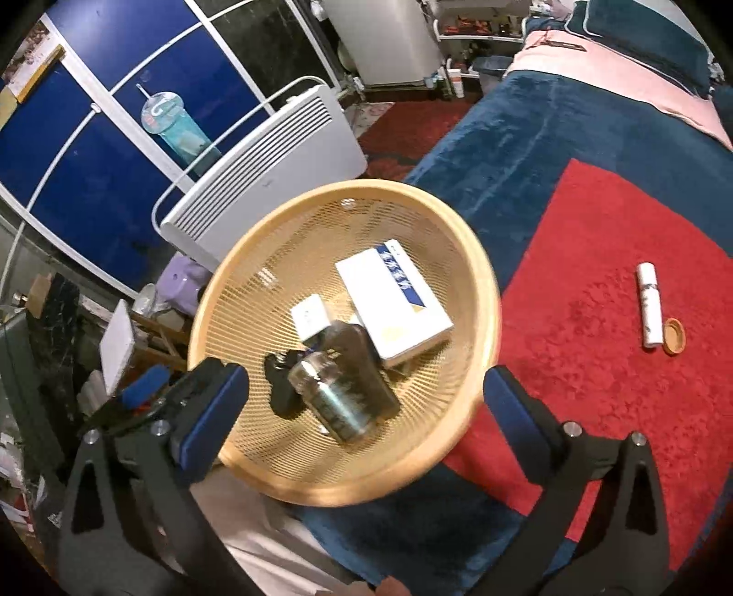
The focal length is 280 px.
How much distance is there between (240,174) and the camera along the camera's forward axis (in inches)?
31.16

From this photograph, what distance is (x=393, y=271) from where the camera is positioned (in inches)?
9.77

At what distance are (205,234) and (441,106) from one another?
1359mm

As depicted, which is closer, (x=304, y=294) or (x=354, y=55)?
(x=304, y=294)

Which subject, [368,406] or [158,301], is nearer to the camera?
[368,406]

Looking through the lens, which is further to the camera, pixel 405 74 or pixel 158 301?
pixel 405 74

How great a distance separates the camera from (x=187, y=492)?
0.150 ft

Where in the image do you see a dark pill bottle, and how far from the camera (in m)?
(339, 399), 0.211 m

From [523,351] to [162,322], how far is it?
143.7cm

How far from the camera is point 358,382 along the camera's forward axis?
0.23 metres

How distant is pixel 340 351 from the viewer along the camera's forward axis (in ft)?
0.82

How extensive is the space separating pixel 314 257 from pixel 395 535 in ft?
0.98

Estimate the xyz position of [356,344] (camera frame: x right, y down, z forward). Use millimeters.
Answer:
(-4, 45, 243)

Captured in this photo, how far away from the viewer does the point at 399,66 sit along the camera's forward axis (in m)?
1.19

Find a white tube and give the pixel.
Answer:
(649, 305)

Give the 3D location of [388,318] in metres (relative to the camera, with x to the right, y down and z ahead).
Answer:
(0.022, 0.021, 0.227)

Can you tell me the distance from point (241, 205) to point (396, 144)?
31.66 inches

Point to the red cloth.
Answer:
[596,257]

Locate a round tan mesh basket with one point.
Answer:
(477,257)

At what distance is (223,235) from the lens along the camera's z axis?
0.88 meters

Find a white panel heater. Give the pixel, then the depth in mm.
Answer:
(266, 174), 850 mm

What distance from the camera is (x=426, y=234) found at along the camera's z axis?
0.758 feet

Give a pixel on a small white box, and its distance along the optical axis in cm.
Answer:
(312, 314), 29.5 cm
